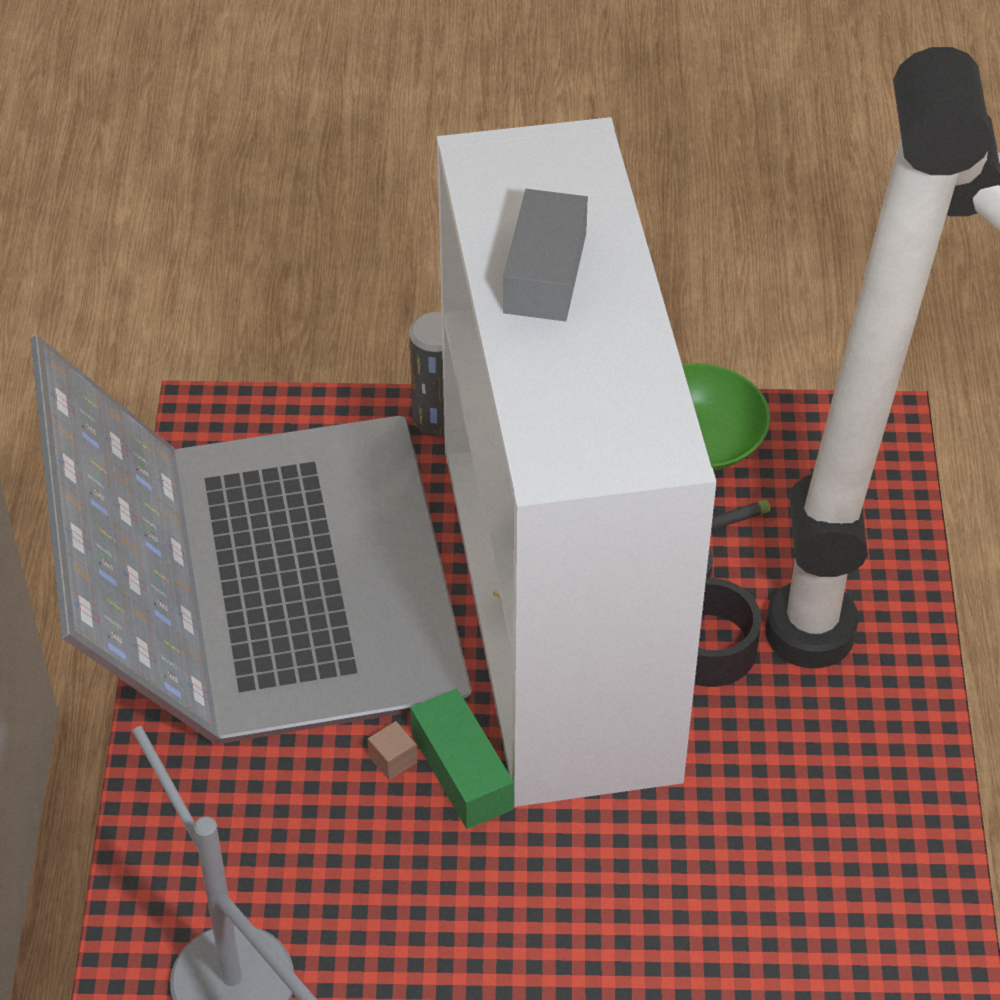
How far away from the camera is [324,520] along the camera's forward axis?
234.2 centimetres

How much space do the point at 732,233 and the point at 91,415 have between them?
4.822ft

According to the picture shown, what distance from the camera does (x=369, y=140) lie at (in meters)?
3.63

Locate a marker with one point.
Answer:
(740,514)

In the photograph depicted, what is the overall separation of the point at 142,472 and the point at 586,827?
21.83 inches

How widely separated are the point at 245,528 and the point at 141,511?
0.12m

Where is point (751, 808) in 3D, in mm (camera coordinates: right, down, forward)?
(225, 276, 2147)

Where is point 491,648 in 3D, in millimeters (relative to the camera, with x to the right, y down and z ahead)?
(-8, 139, 2242)

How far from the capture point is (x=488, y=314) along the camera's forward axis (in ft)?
6.41

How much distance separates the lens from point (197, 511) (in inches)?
92.53

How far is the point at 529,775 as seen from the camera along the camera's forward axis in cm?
211.3

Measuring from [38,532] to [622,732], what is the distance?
1.29 m

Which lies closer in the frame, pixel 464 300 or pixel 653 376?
pixel 653 376

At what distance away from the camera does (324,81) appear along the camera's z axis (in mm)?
3720

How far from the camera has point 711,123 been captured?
3658 mm

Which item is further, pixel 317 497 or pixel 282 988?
pixel 317 497

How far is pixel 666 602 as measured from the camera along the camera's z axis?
1.95 metres
